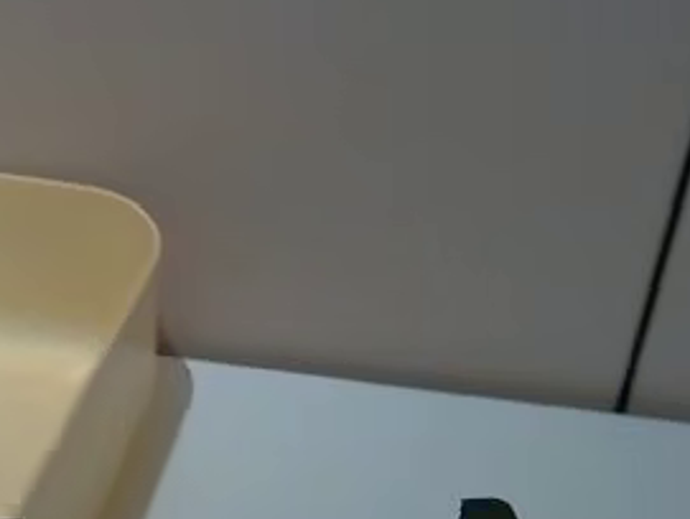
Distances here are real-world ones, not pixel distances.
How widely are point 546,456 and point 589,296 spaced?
0.210 ft

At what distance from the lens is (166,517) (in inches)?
13.97

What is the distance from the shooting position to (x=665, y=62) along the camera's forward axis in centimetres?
34.1

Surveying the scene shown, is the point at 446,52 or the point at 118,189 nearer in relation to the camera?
the point at 446,52

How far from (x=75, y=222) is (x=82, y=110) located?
45mm

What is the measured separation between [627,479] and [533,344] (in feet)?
0.21

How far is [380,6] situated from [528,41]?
5.0cm

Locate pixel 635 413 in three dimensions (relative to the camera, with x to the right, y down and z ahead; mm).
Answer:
(117, 64, 422)

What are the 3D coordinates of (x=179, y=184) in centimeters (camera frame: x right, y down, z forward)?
(-6.6, -3.0, 39.5)

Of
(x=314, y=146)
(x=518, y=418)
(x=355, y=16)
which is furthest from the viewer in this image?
(x=518, y=418)

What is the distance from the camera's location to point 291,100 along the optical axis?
368mm

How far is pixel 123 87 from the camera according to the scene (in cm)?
37.5

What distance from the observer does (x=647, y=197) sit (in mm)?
368

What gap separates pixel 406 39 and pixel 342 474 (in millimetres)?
160

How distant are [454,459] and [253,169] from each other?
5.35 inches

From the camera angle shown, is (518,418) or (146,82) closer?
(146,82)

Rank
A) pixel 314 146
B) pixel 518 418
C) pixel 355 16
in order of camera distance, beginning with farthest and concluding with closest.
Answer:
pixel 518 418 → pixel 314 146 → pixel 355 16

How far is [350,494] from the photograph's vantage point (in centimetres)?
37.2

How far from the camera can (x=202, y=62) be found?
36.5cm

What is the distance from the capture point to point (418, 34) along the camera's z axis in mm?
348

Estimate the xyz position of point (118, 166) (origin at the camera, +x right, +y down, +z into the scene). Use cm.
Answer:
(-9.0, -3.7, 39.4)

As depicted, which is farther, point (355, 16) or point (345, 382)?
point (345, 382)

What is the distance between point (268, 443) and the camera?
1.280 feet
